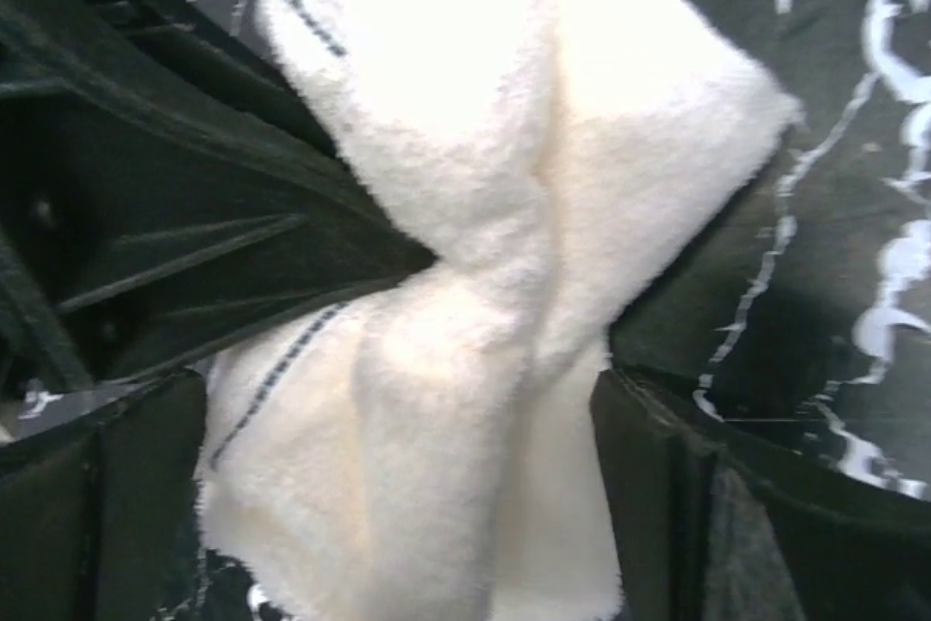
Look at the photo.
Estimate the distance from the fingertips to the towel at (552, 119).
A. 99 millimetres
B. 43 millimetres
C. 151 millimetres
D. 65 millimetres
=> D. 65 millimetres
